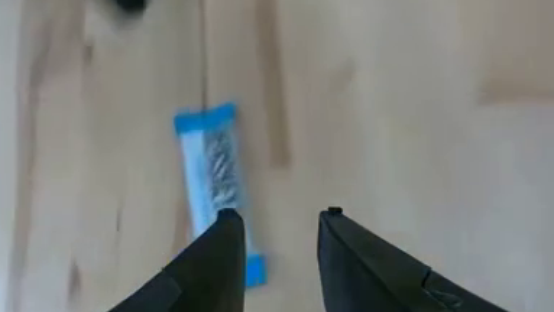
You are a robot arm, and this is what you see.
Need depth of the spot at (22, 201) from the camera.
Approximately 10.8 inches.

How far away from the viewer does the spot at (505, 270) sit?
Somewhere near 7.6 inches.

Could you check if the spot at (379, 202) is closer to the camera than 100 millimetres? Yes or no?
No

